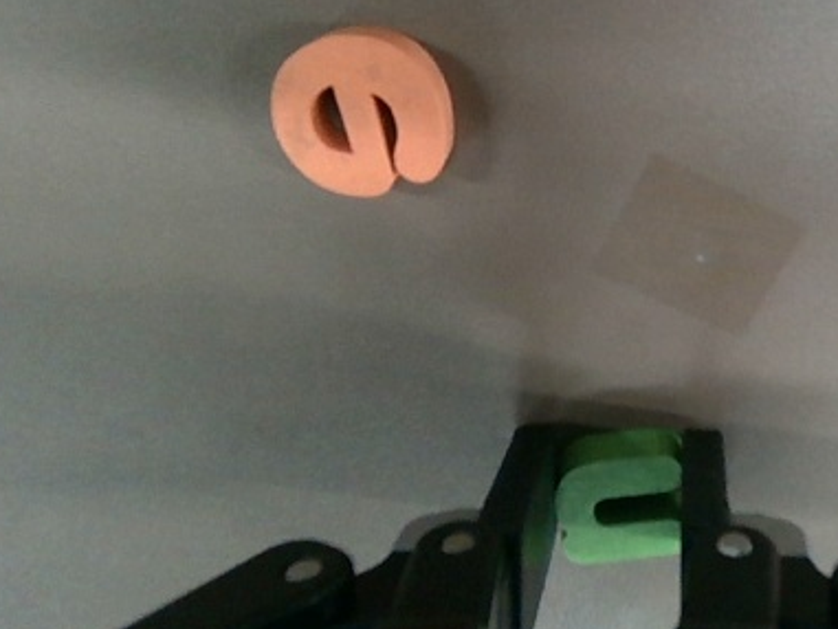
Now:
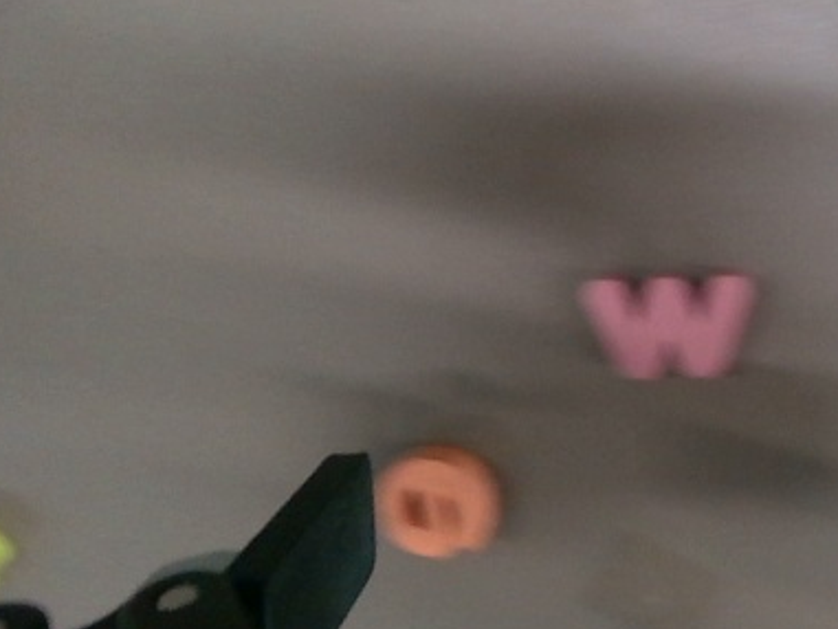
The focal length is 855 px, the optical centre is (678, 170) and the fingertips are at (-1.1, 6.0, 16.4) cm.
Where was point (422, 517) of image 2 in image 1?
[338, 129]
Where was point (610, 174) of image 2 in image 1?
out of view
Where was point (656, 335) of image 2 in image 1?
out of view
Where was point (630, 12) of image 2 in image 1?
out of view
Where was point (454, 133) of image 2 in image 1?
out of view
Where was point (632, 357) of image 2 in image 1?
out of view
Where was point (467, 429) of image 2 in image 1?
out of view
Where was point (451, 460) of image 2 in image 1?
[383, 35]
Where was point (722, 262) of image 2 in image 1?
out of view
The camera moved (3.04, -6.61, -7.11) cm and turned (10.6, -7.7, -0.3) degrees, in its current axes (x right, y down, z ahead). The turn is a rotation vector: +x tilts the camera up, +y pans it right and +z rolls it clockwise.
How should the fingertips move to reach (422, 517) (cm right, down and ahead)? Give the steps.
In image 1: (338, 129)
Lens distortion: small
Corrected for the turn = (338, 129) rotated by (-10.6, 7.7, 0.3) degrees = (463, 285)
Shift in y = 285 - 517 = -232 px
Pixels from centre = 285 - 170 = 115 px
Depth = (focal length * move down - pixels from centre * move ahead) / shift = (855 * (-6.61) - 115 * (-7.11)) / (-232) = (-5651.55 - (-817.65)) / (-232) = -4833.9 / (-232) = 20.8 cm
Right of the camera = (x - centre x) * depth / focal length = (422 - 678) * 20.8 / 855 = -6.2 cm
Down from the camera = (y - centre y) * depth / focal length = (517 - 170) * 20.8 / 855 = 8.4 cm
Offset = (right, down, depth) - fingertips = (-6.2, 8.4, 20.8) - (-1.1, 6.0, 16.4) = (-5.1, 2.4, 4.4) cm
Would closing now pinch that exact spot? no
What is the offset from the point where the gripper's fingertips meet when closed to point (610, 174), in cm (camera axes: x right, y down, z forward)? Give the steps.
In image 1: out of view, so can't triangulate
Depth by eye: about 19.7 cm
Right of the camera = (x - centre x) * depth / focal length = (610 - 678) * 19.7 / 855 = -1.6 cm
Down from the camera = (y - centre y) * depth / focal length = (174 - 170) * 19.7 / 855 = 0.1 cm
Offset = (right, down, depth) - fingertips = (-1.6, 0.1, 19.7) - (-1.1, 6.0, 16.4) = (-0.5, -5.9, 3.3) cm
Would closing now pinch that exact spot? no
